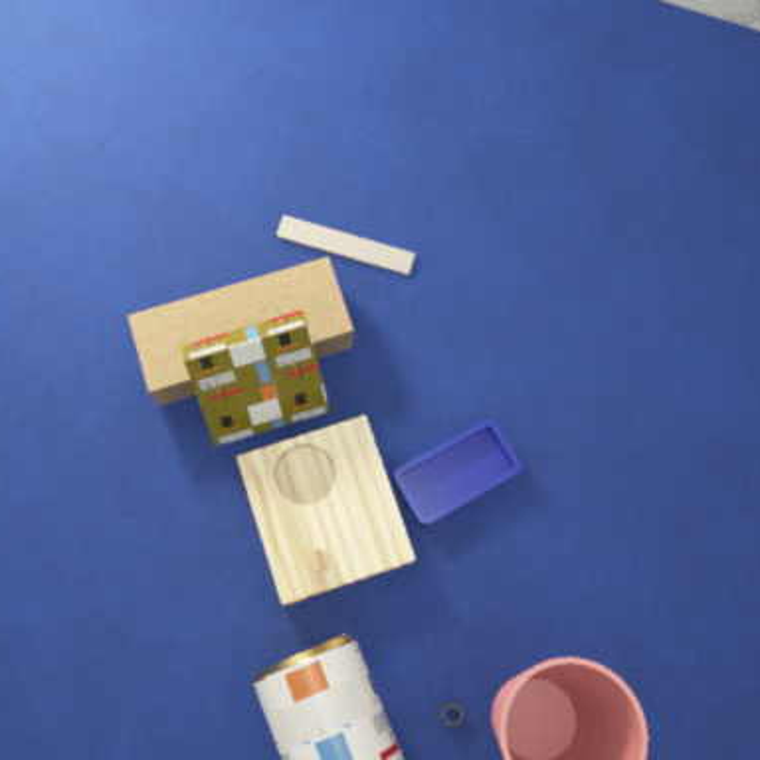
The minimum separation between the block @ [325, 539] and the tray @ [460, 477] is 0.2 in.
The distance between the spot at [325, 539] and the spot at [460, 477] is 3.9 in.
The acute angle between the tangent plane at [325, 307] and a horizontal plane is 0 degrees.
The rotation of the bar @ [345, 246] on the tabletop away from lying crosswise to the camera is 17 degrees.
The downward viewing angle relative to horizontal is 74 degrees.
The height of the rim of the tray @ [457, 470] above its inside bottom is 0.3 in.
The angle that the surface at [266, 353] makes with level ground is 54 degrees.
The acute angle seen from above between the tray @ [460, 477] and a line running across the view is 30 degrees.
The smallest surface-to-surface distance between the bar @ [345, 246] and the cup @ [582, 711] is 10.8 in.
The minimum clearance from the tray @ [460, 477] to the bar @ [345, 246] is 4.6 in.
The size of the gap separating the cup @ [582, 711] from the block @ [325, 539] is 3.6 in.
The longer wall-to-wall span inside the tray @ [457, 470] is 2.7 in.
